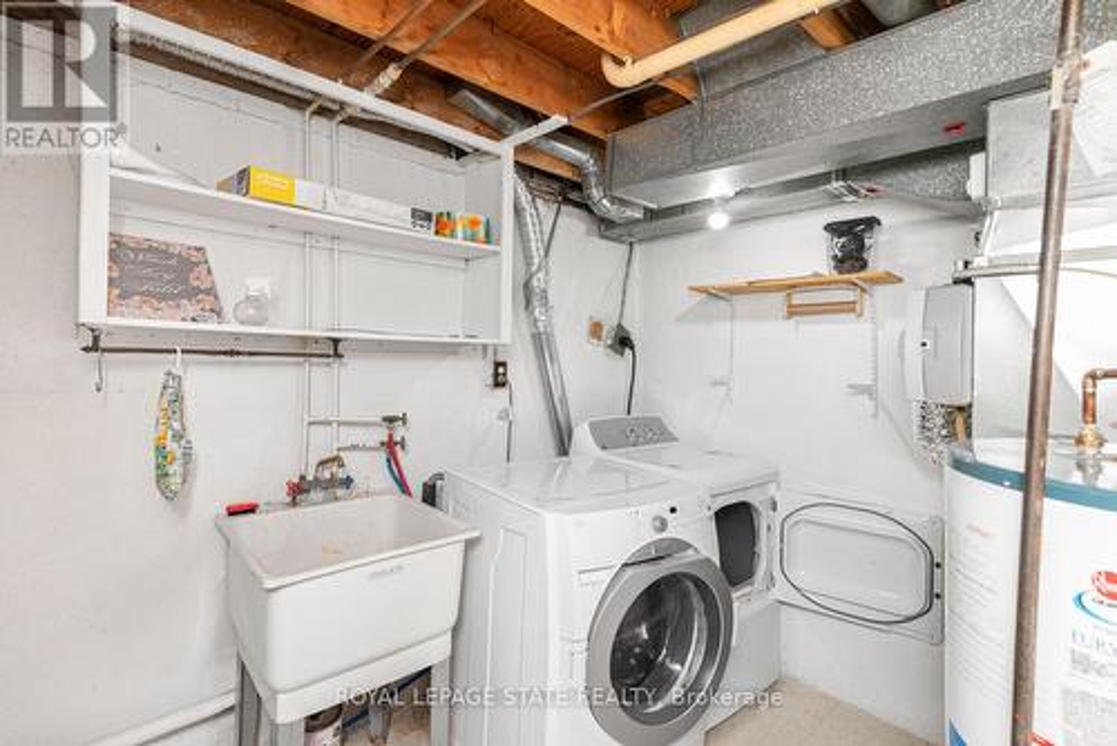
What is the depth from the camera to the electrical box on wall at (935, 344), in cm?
159.9
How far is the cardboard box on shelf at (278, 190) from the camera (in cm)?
163.3
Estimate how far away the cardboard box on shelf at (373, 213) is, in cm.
184.9
